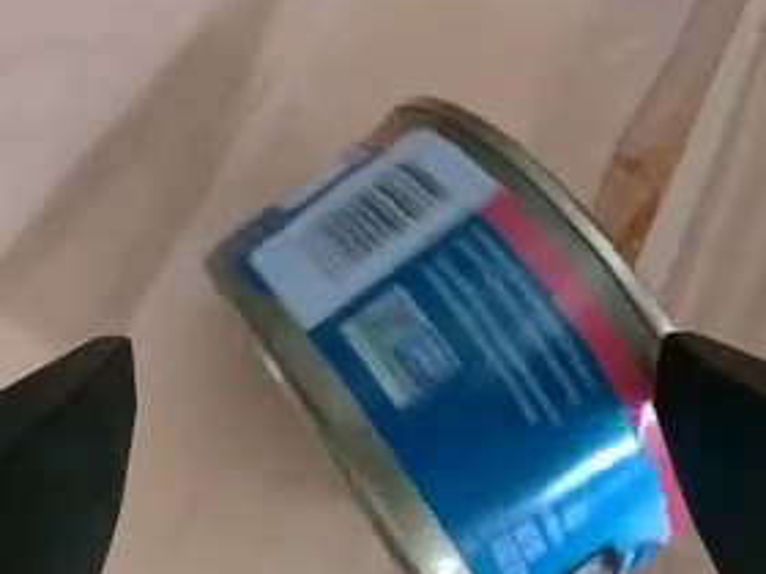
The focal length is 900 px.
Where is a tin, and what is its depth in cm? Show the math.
Pixel: (458, 384)
Edge pixels: (336, 460), (627, 265)
Size in the image = √((627 − 336)² + (460 − 265)²) = 350 px
Actual size ≈ 4.5 cm
Distance from the camera = focal length × actual size / size in the image = 900 × 4.5 / 350 = 11.6 cm
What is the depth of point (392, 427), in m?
0.109
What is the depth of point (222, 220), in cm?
19.5
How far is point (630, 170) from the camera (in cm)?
21.3
